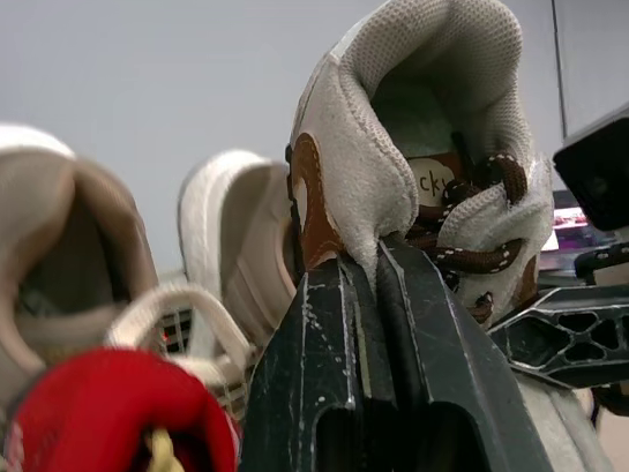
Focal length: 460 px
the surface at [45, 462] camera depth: 13 cm
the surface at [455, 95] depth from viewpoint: 11 cm
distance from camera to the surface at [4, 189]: 17 cm
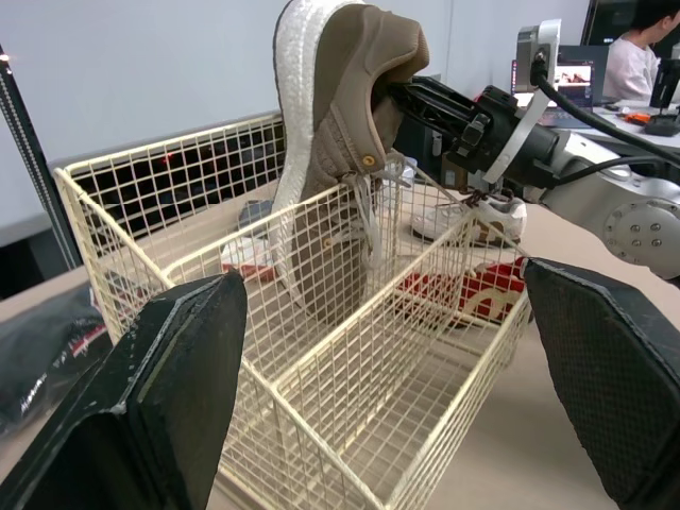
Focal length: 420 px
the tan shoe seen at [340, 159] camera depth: 28 cm
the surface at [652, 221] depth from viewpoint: 26 cm
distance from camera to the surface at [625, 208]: 27 cm
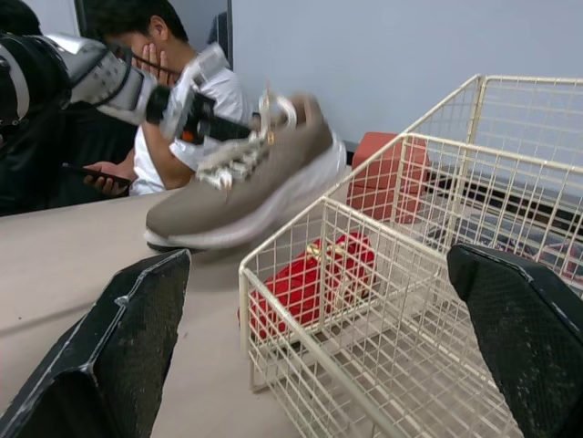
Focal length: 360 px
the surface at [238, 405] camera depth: 25 cm
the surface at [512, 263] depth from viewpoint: 8 cm
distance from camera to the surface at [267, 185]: 36 cm
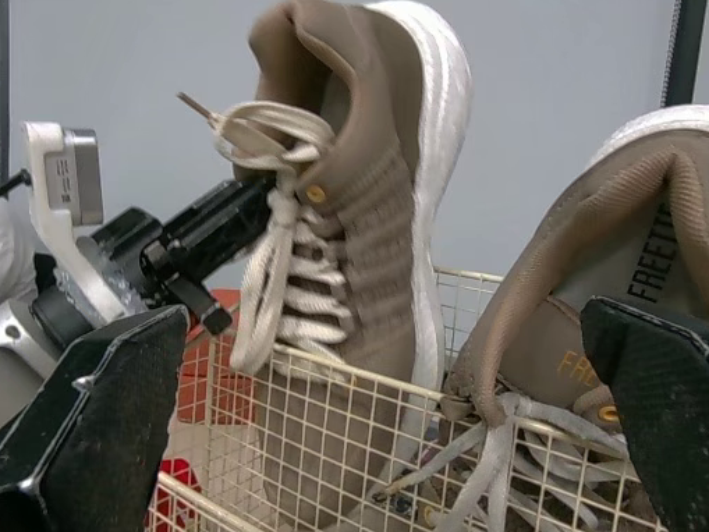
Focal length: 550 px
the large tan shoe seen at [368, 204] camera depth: 21 cm
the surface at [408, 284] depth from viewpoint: 23 cm
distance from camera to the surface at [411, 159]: 22 cm
